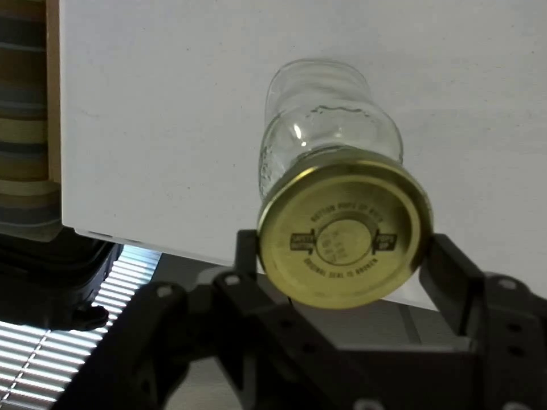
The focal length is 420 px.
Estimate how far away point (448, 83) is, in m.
0.345
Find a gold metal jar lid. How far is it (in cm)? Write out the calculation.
Location: (345, 222)
Opposite edges: (264, 202), (422, 258)
Span in the image = sqrt((422 - 264)**2 + (258 - 202)**2) = 168 px
Real span ~ 6.5 cm
Depth = focal length * real span / span in the image = 420 * 6.5 / 168 = 16.2 cm
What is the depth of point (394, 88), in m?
0.349
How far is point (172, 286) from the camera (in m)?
0.114
